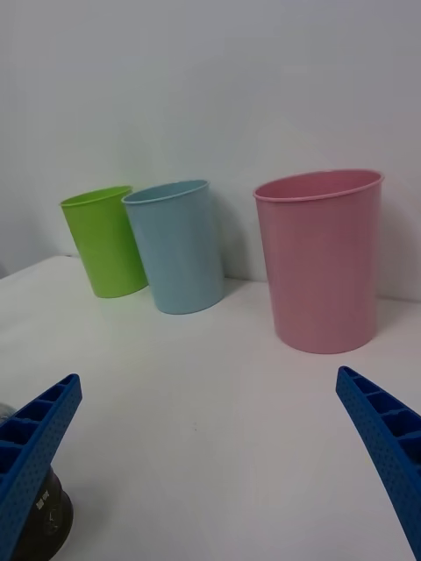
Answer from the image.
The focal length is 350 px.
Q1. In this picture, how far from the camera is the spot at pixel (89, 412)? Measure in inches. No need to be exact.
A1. 18 inches

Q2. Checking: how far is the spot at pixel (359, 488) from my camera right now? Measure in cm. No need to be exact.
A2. 30 centimetres

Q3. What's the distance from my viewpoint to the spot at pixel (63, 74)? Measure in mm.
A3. 802 millimetres

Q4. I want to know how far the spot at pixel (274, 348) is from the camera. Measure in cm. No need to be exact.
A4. 51 centimetres

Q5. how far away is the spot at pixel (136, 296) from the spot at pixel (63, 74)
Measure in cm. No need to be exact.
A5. 55 centimetres

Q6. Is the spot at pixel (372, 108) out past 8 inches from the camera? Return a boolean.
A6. true

